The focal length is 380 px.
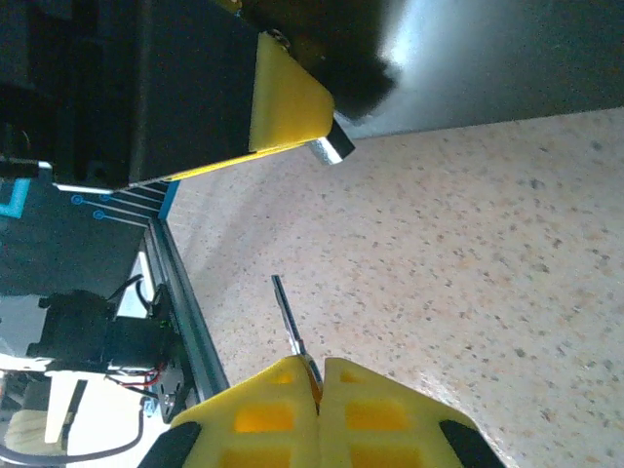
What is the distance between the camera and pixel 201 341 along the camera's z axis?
416mm

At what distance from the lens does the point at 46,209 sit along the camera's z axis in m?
0.65

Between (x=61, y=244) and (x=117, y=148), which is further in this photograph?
(x=61, y=244)

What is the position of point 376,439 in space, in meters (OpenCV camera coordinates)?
(0.010, 0.031, 0.058)

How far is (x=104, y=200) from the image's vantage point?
26.83 inches

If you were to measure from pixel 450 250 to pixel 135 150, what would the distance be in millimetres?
154

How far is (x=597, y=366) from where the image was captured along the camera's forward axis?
0.14 m

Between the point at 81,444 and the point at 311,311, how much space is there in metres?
0.79

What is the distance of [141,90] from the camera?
0.343 ft

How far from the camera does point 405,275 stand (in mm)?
216

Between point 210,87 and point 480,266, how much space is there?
0.469ft

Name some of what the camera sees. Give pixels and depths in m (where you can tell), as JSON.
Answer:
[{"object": "key", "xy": [289, 318]}, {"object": "padlock", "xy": [331, 148], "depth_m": 0.146}]

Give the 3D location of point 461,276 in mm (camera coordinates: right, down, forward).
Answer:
(73, 19, 188)

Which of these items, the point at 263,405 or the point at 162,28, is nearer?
the point at 263,405

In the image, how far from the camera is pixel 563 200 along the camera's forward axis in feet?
0.52

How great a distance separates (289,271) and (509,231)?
177mm

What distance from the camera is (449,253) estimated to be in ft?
0.64

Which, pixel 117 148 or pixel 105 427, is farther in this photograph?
pixel 105 427
